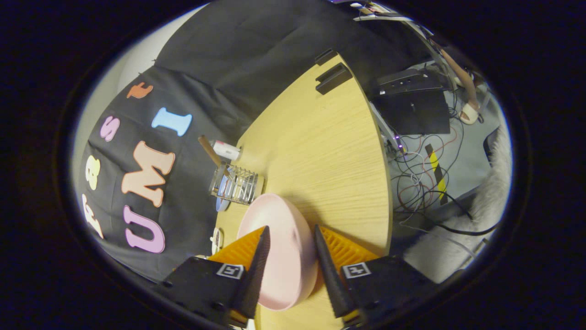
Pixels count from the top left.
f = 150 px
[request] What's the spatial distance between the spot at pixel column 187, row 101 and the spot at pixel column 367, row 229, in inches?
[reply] They're about 50.5 inches apart.
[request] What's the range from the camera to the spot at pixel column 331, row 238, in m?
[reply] It's about 0.112 meters away.
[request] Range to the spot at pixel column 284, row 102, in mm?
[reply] It's roughly 421 millimeters from the lens.
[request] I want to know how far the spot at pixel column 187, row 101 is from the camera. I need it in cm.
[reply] 78.2 centimeters from the camera.
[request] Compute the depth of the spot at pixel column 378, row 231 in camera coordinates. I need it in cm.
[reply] Close to 10.4 centimeters.
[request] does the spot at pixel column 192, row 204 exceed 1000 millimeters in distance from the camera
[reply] No.
